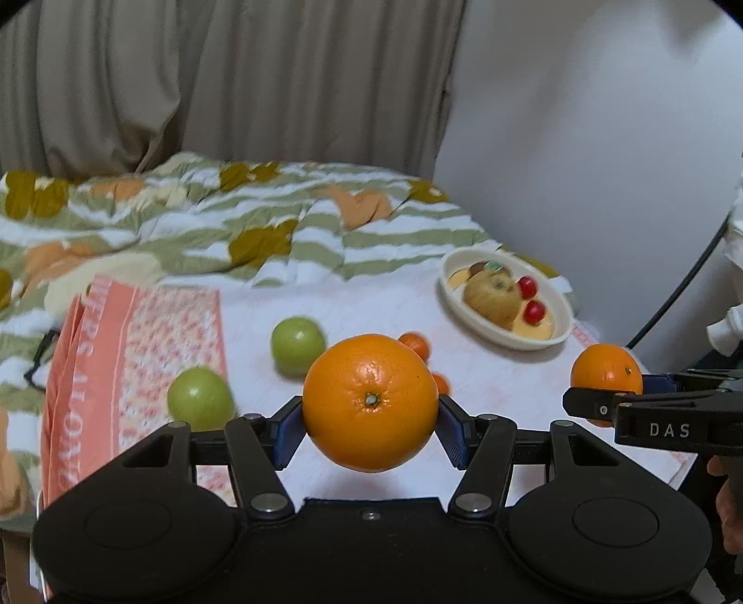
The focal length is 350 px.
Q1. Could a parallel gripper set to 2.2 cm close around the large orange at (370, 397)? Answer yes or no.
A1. No.

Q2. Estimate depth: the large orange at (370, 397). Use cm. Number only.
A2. 12.1

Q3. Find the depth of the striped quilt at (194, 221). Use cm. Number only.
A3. 76.0

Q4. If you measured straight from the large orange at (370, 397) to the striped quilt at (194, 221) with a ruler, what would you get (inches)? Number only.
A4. 32.5

